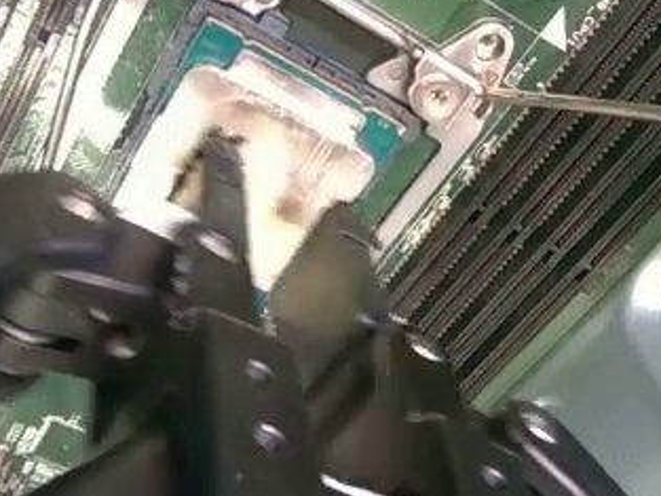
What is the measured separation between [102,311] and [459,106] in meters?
0.092

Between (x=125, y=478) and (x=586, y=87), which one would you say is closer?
(x=125, y=478)

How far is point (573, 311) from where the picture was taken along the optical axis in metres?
0.204

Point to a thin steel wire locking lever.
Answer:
[657,112]

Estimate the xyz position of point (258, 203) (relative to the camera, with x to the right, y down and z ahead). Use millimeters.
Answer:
(-15, -9, 171)

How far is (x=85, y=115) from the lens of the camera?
162 millimetres

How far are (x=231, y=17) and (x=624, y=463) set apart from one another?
0.394ft

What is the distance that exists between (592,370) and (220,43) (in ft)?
0.370

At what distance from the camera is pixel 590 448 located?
19.0 centimetres

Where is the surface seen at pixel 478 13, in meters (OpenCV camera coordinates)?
(0.027, -0.044, 0.163)

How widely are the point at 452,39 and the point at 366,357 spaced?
0.241 feet

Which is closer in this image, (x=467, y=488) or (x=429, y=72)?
(x=467, y=488)

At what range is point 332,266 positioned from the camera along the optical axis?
5.69 inches

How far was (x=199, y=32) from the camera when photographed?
0.153 m

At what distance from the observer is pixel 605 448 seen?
18.7 centimetres

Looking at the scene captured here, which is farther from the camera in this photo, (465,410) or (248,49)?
(248,49)

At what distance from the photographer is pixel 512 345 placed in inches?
8.15

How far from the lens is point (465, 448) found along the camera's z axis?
0.330 feet
